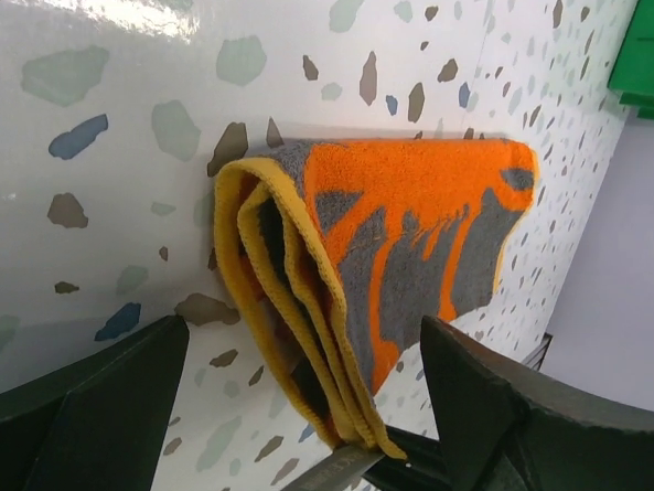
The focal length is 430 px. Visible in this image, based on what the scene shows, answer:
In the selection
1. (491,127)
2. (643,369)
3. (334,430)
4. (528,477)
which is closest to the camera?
(528,477)

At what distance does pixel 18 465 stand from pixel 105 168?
0.247 ft

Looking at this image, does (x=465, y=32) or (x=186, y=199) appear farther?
(x=465, y=32)

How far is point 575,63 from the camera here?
36.7cm

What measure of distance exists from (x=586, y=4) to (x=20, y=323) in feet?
1.384

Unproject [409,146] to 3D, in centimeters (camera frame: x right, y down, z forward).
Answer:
(3.8, -4.6, 20.0)

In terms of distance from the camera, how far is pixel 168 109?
0.402ft

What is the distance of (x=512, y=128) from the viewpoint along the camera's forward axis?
1.032 feet

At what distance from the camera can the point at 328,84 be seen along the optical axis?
16.5 centimetres

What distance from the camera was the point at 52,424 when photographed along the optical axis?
0.073 m

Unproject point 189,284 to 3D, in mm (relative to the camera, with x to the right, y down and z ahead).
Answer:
(-48, 13, 149)

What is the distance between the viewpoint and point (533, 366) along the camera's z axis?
0.726 meters

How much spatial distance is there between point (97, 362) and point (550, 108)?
1.263 feet

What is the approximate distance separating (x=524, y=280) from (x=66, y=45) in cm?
49.8

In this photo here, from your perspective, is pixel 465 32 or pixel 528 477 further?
pixel 465 32

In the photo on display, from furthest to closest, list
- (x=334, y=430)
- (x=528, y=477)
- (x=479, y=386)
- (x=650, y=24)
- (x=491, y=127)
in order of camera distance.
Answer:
(x=650, y=24) > (x=491, y=127) > (x=334, y=430) > (x=479, y=386) > (x=528, y=477)

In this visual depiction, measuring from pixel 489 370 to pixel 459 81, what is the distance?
0.188 m

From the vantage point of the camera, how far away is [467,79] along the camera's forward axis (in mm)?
243

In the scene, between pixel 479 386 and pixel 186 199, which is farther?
pixel 186 199

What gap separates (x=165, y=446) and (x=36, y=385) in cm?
9.5

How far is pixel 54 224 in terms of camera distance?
4.35 inches

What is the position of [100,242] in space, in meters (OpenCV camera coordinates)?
(-0.064, -0.001, 0.121)

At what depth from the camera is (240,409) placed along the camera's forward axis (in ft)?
0.634
